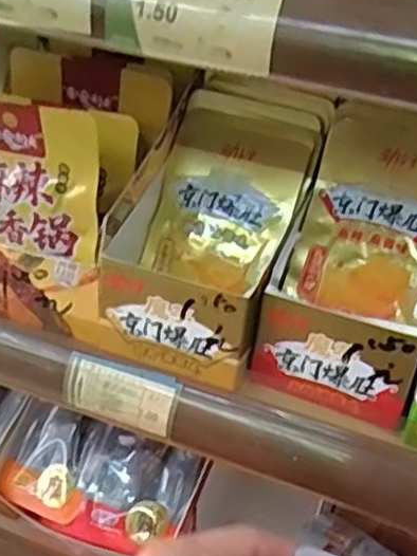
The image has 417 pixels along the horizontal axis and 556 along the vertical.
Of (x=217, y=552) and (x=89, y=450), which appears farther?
(x=89, y=450)

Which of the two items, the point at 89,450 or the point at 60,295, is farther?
the point at 89,450

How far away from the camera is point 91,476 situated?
0.464 m

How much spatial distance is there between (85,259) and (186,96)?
0.118 m

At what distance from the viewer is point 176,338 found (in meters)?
0.367

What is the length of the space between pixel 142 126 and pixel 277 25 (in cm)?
13.9

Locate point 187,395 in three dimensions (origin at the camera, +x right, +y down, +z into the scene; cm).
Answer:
(-1.1, 6.4, 37.2)

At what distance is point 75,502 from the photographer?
1.498 ft

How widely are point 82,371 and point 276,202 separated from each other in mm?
144

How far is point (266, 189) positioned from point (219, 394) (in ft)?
0.383

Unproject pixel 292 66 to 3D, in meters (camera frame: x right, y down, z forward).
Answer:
(0.031, -0.079, 0.268)

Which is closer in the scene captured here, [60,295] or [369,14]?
[369,14]

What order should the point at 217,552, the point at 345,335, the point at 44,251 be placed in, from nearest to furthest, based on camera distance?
the point at 217,552
the point at 345,335
the point at 44,251

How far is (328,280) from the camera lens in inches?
14.88

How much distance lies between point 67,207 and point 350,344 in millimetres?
161

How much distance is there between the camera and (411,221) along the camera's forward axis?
378 mm

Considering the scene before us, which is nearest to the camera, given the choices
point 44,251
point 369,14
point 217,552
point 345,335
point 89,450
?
point 369,14

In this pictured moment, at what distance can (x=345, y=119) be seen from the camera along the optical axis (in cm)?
39.7

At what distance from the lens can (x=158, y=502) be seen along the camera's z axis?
455mm

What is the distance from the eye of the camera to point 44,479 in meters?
0.468

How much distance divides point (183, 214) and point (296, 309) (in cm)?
9.4

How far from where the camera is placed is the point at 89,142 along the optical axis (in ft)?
1.138

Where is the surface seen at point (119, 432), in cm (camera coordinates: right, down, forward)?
(-6.2, 10.7, 47.4)
